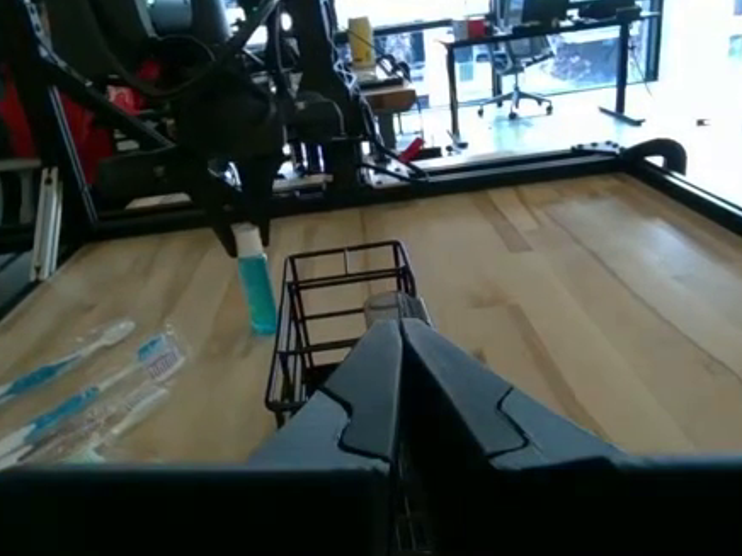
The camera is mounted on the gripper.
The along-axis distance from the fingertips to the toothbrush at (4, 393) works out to 26.3 centimeters.
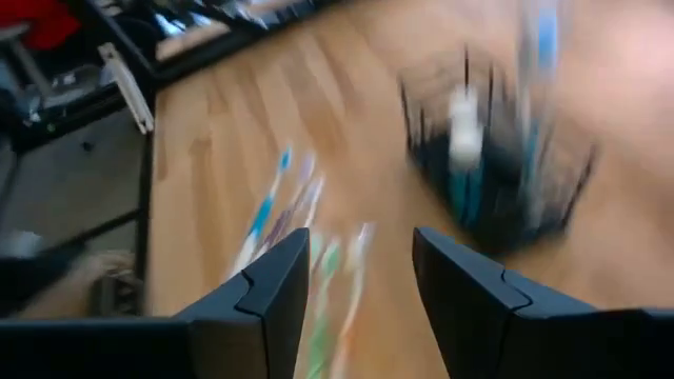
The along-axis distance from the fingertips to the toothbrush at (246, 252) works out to 22.3 centimeters.
